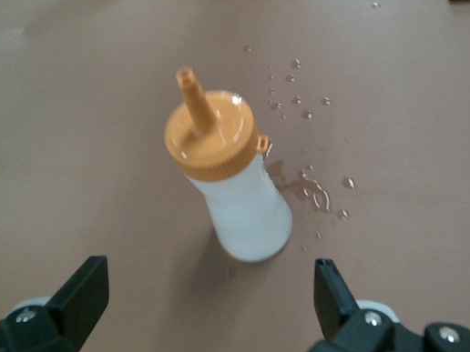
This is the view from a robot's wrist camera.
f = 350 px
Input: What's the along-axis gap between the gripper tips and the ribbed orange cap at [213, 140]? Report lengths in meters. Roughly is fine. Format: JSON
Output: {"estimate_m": 0.03}
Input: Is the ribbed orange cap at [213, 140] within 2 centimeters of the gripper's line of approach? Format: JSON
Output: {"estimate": false}
